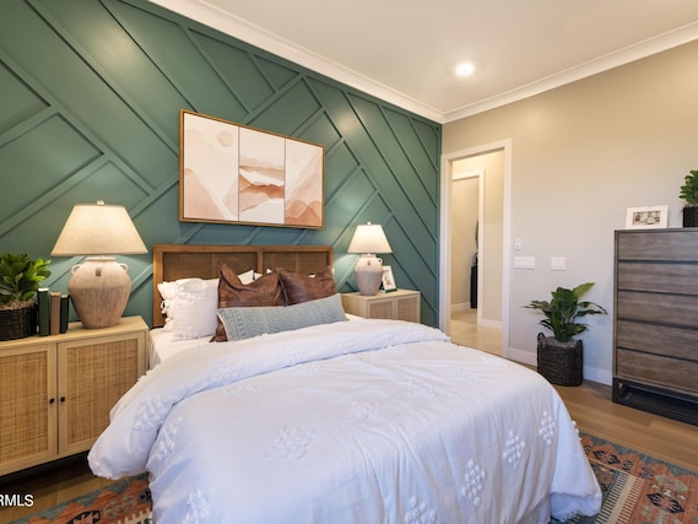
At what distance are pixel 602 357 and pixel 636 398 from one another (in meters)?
0.42

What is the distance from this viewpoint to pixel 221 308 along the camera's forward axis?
6.76 feet

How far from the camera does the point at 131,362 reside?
6.22 ft

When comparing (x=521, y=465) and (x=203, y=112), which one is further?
(x=203, y=112)

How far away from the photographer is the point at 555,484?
146cm

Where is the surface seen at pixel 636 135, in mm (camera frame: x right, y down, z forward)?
(2431, -1072, 3024)

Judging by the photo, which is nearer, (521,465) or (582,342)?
(521,465)

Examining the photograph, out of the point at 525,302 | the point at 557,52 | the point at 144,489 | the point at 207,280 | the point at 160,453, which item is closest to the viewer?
the point at 160,453

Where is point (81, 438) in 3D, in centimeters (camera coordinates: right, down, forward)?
(-139, 92, 177)

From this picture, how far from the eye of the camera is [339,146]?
3.37 meters

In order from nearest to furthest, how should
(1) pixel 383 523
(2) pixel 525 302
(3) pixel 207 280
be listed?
(1) pixel 383 523 → (3) pixel 207 280 → (2) pixel 525 302

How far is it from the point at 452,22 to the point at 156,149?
230 centimetres

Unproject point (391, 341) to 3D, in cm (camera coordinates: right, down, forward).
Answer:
(23, 43, 188)

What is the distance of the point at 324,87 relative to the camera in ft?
10.6

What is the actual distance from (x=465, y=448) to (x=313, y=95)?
2989mm

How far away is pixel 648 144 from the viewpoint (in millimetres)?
2961

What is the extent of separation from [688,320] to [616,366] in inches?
22.8

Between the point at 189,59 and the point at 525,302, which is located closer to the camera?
the point at 189,59

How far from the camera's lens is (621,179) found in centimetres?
310

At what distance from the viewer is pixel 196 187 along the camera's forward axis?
8.08ft

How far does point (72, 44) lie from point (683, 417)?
467cm

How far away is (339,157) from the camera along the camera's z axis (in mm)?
3375

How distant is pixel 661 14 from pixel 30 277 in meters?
4.32
